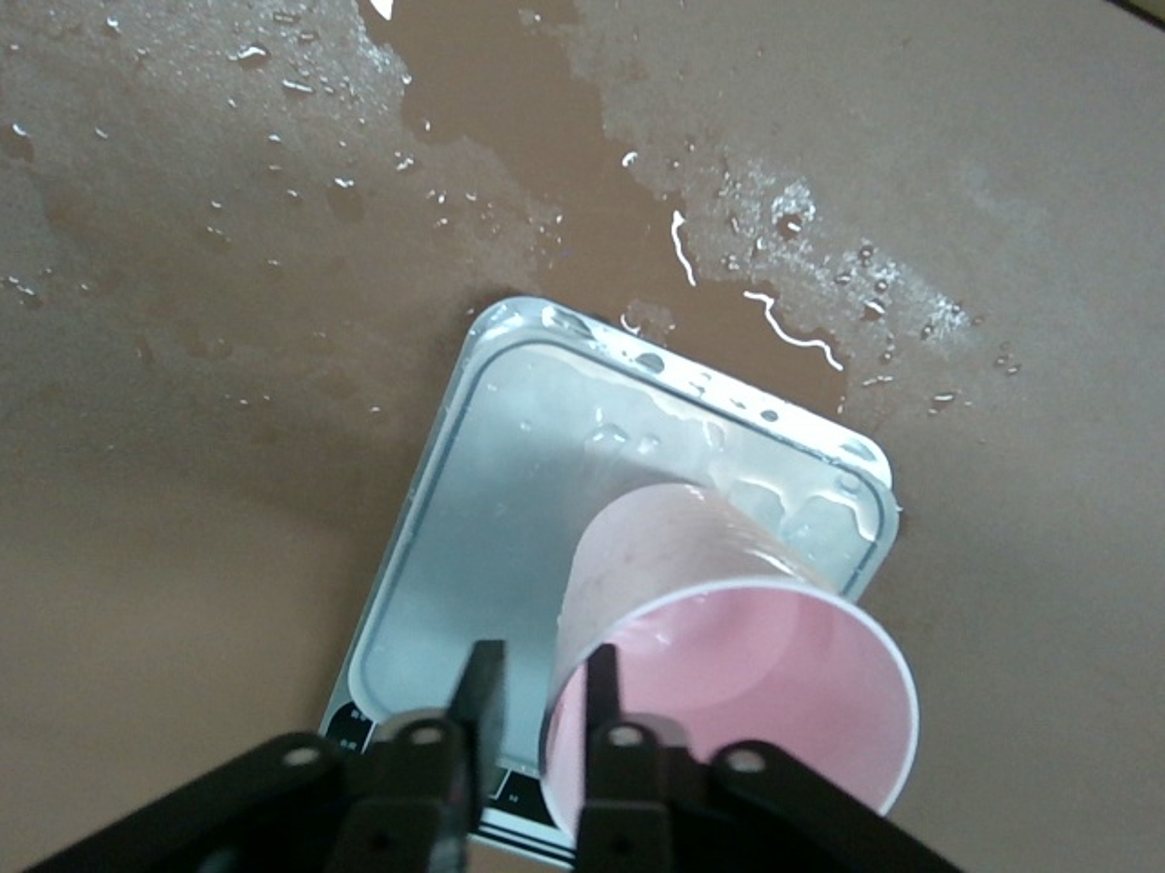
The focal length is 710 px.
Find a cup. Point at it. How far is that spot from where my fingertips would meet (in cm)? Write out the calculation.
Where the fingertips would meet: pixel (543, 710), depth ≈ 16.4 cm
Cup: pixel (738, 646), depth ≈ 21.3 cm
Forward = object depth - fingertip depth = 21.3 - 16.4 = 4.9 cm
Right of the fingertips ≈ 5.6 cm
Down from the fingertips ≈ -0.1 cm
Total distance = √(forward² + right² + down²) = √(4.9² + 5.6² + (-0.1)²) = 7.4 cm
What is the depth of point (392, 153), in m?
0.216
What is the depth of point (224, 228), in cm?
22.1
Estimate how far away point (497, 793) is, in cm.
26.2
